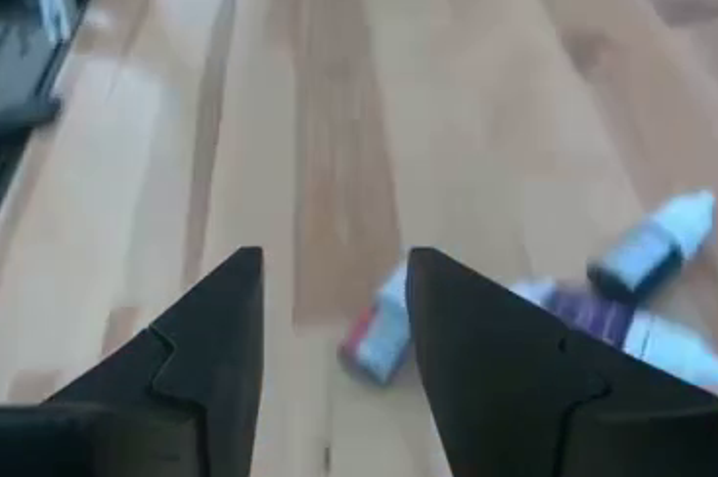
Query: Tell me how wide the white cap @ (685, 216) is. Give it in metres.
Result: 0.014 m
Query: Let me know the depth of the white cap @ (685, 216).
[A] 0.202 m
[B] 0.349 m
[C] 0.116 m
Result: A
